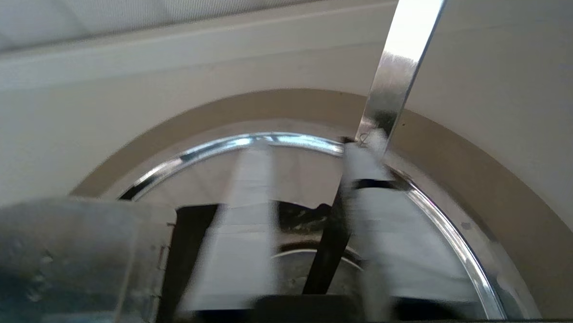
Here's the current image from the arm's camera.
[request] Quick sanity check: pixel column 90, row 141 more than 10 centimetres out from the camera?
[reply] yes
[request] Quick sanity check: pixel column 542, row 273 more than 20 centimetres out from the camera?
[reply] no
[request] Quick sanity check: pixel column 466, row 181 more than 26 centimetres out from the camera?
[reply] no
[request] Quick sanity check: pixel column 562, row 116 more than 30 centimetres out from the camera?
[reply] no
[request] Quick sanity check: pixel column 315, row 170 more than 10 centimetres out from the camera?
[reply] yes
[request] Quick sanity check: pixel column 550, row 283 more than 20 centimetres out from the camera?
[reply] no
